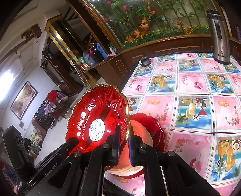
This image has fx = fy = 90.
How far from the camera would you say the table at (x=193, y=132) is? Answer in a sentence.
Answer: The distance from the camera to the table at (x=193, y=132) is 20.3 cm.
I need to know if the point at (x=165, y=125) is closer than 58 cm to the camera. Answer yes or no.
Answer: Yes.
camera to the point at (x=130, y=137) distance pls
Answer in a sentence.
Answer: The range from the camera to the point at (x=130, y=137) is 9.6 cm.
Is the point at (x=52, y=111) more than 150 cm from where the picture was taken? Answer yes or no.
Answer: Yes.
What is the depth value of the point at (x=54, y=71)? Answer in a sentence.
Answer: Relative to the camera, the point at (x=54, y=71) sits at a depth of 351.9 cm.
